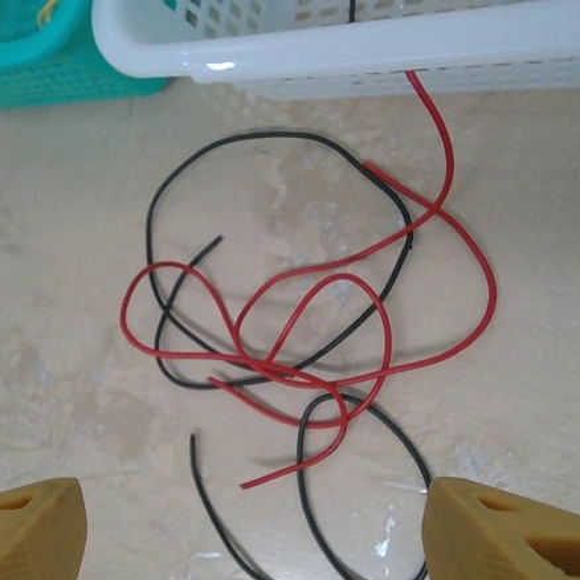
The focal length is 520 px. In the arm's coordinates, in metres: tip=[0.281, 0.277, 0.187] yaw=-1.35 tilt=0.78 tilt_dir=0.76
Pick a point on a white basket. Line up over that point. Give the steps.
White basket: pixel (288, 49)
Where the gripper would land: (422, 445)
Offset right in the image ~ -0.019 m
Offset up in the image ~ 0.142 m
Image right, in the arm's axes = (cos(yaw), sin(yaw)) = (cos(-1.35), sin(-1.35)) = (0.219, -0.976)
Image up, in the arm's axes = (-sin(yaw), cos(yaw)) = (0.976, 0.219)
Move = offset right * image right + offset up * image up = -0.019 * (0.219, -0.976) + 0.142 * (0.976, 0.219) = (0.134, 0.050) m
New position = tip + move = (0.281, 0.277) + (0.134, 0.050) = (0.415, 0.327) m
Distance to move = sqrt(0.134**2 + 0.050**2) = 0.143 m
Lined up before the move (within 0.02 m)? 0.143 >= 0.02, so no
